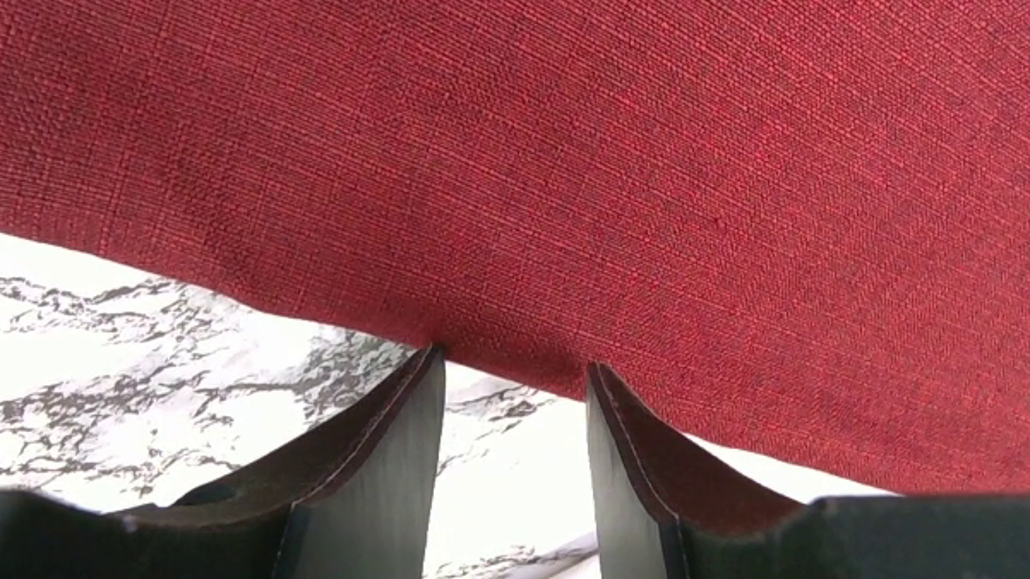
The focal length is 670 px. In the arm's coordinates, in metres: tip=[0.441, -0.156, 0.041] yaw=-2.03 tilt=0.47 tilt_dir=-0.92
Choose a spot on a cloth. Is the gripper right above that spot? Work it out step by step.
Cloth: at (724, 137)
Where the gripper would land: (496, 334)
Gap right in the image ≈ 0.054 m
Gap up in the image ≈ 0.047 m
Image right, in the arm's axes = (cos(yaw), sin(yaw)) = (cos(-2.03), sin(-2.03)) = (-0.443, -0.896)
Image up, in the arm's axes = (-sin(yaw), cos(yaw)) = (0.896, -0.443)
Move = gap right × image right + gap up × image up = 0.054 × (-0.443, -0.896) + 0.047 × (0.896, -0.443) = (0.018, -0.069) m
Goal = tip + move = (0.441, -0.156) + (0.018, -0.069) = (0.459, -0.225) m
Length of the move = √(0.018² + (-0.069)²) = 0.071 m
Lined up (within 0.02 m)? 0.071 ≥ 0.02, so no
